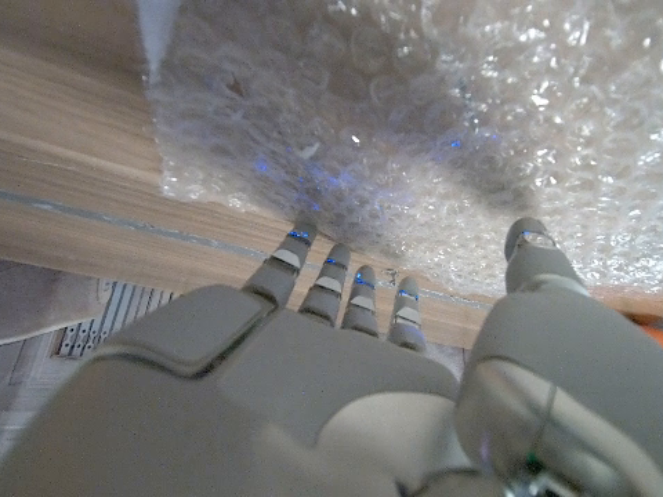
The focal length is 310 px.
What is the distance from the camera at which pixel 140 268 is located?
38.4 cm

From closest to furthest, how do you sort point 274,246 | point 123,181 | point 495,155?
point 495,155 → point 123,181 → point 274,246

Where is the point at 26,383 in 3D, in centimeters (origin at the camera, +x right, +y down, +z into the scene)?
(-38.2, 16.0, 45.2)

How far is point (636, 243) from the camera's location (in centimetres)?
13.5

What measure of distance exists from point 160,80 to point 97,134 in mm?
64

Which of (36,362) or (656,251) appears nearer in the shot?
(656,251)

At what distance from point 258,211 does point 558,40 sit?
0.525 ft

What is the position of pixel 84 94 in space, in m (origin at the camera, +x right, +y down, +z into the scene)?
(-0.094, -0.055, 0.138)

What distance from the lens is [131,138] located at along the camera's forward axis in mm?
157

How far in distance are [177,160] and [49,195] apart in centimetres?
13.4

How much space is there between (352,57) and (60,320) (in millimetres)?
551

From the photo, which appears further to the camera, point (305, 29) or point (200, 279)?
point (200, 279)

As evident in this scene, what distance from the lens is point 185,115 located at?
0.429 feet

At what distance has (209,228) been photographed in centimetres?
23.9

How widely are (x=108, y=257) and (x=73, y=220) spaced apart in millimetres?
96

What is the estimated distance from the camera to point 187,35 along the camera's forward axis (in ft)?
0.325

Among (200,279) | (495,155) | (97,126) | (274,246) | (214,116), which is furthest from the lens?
(200,279)

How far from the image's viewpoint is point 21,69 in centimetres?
13.3

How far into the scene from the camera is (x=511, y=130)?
9.5 centimetres

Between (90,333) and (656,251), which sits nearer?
(656,251)

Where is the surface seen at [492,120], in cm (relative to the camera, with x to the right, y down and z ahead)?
(5.2, -3.8, 9.4)

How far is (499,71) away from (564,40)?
1.6 centimetres

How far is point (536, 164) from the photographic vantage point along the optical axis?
0.106 metres
